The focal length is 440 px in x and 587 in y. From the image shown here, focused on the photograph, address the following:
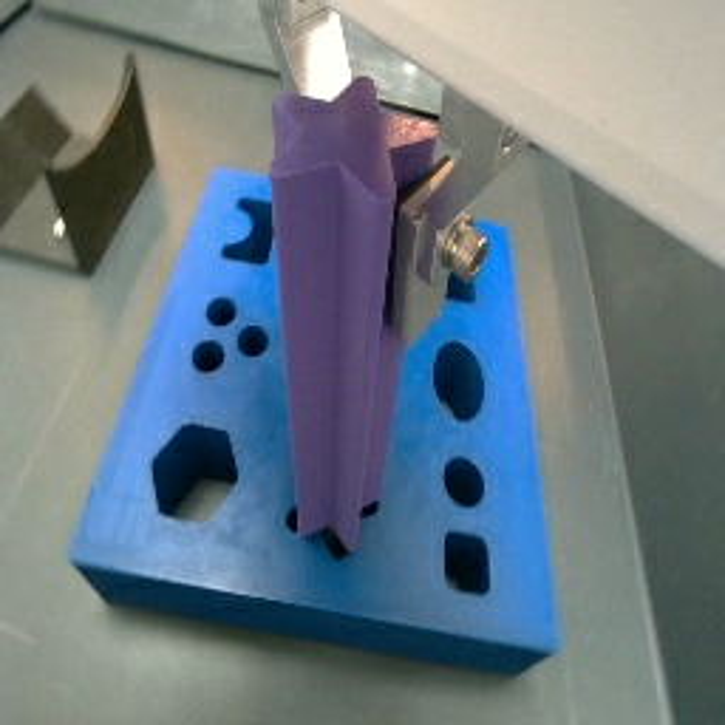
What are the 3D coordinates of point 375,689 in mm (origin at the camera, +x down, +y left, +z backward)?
(129, -11, -230)

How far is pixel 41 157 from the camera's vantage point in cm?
37.6

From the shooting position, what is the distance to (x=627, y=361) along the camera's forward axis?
1.092 ft

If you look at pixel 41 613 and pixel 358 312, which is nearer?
pixel 358 312

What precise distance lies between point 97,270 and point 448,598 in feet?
1.019

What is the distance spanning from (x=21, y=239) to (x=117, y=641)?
9.86 inches

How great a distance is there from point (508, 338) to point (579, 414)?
0.088 metres

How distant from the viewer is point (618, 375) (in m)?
0.336

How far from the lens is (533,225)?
42.4cm

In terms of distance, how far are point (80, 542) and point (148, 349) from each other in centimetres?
8.5

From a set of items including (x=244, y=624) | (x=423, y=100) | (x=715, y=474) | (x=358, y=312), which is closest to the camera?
(x=358, y=312)

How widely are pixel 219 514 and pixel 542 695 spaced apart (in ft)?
0.613

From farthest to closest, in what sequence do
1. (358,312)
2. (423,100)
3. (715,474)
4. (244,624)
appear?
(423,100)
(715,474)
(244,624)
(358,312)

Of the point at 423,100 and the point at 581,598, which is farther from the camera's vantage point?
the point at 423,100

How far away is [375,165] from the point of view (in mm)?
111

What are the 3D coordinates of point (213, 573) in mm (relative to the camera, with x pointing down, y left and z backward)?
(72, 64, -200)

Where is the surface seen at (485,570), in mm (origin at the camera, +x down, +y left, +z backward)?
(78, -66, -221)

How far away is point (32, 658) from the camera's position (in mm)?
220

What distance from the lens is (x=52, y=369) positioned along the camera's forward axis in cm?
29.6

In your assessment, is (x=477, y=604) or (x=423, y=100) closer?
(x=477, y=604)

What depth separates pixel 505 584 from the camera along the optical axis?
0.696 feet

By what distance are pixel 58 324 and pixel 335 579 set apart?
25.0 centimetres

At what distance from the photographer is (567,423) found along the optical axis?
0.321 m
